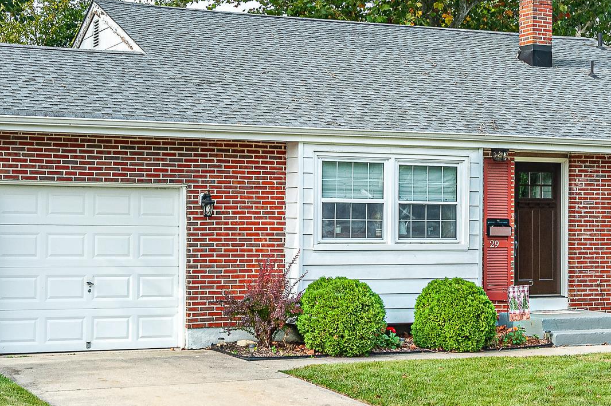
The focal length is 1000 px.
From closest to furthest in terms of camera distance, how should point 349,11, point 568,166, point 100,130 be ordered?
1. point 100,130
2. point 568,166
3. point 349,11

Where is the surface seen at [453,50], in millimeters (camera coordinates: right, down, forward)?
(2777, -2853, 18705)

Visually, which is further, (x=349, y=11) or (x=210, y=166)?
(x=349, y=11)

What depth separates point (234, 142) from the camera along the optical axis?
13784 millimetres

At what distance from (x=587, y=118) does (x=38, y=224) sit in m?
8.81

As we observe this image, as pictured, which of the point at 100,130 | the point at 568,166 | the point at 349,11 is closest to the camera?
the point at 100,130

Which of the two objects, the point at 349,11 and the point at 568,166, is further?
the point at 349,11

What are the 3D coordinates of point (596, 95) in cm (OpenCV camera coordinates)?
(514, -189, 1753)

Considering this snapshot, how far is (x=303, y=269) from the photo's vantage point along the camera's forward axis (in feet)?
45.5

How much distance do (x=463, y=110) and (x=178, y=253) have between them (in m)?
5.07

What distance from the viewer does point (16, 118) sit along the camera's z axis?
12.3 m

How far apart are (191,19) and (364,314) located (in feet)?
24.1

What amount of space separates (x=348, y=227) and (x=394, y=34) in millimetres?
6166

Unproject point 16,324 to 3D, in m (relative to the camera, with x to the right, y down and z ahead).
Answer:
(-3.67, 1.55, 12.82)

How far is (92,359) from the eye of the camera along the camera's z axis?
40.7ft

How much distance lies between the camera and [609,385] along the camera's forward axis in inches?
419

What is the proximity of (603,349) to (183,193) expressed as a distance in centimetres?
623

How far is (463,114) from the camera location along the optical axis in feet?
50.2

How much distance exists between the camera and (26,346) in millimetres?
12867

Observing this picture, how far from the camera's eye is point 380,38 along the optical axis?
18719 millimetres

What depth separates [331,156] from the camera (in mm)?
14030

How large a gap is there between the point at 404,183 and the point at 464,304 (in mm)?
2071

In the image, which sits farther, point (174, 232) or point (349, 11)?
point (349, 11)
